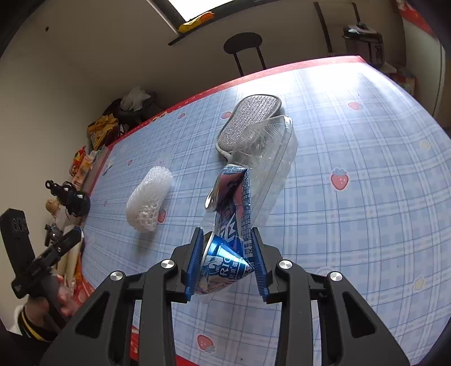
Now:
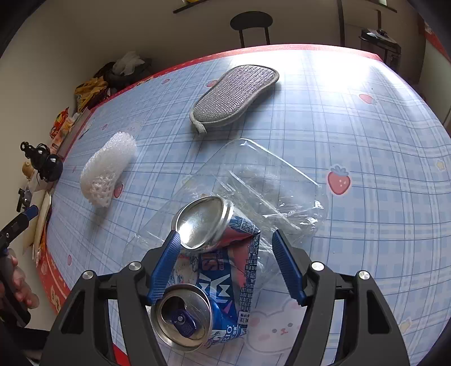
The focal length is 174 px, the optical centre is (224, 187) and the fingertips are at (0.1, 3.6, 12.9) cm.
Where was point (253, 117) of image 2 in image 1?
[267, 142]
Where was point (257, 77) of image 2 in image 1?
[264, 106]
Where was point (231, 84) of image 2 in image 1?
[244, 116]
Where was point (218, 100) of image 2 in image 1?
[237, 132]
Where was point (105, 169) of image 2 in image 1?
[150, 199]
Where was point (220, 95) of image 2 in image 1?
[237, 126]
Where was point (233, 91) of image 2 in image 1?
[248, 122]
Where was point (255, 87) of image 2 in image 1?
[264, 116]
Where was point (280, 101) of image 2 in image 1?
[286, 124]
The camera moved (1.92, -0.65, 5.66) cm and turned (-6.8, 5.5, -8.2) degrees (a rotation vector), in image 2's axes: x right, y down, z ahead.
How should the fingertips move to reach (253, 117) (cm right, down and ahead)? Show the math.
In image 1: (267, 142)
Lens distortion: small
Without the rotation = (267, 142) rotated by (6.8, -5.5, 8.2) degrees = (258, 126)
Shift in y = 126 - 117 = 9 px, too small to triangulate
Estimated depth: about 20.9 cm
Right of the camera: about 3.7 cm
Down from the camera: about -8.9 cm
Offset = (right, down, depth) - fingertips = (3.7, -8.9, 20.9) - (0.1, 3.6, 12.9) = (3.6, -12.5, 8.0) cm
Between the fingers? no
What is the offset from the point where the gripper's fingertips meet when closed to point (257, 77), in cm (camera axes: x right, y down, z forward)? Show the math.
In image 1: (264, 106)
Lens distortion: too large to triangulate
Estimated depth: about 22.2 cm
Right of the camera: about 5.0 cm
Down from the camera: about -16.7 cm
Offset = (right, down, depth) - fingertips = (5.0, -16.7, 22.2) - (0.1, 3.6, 12.9) = (4.9, -20.3, 9.3) cm
Between the fingers? no
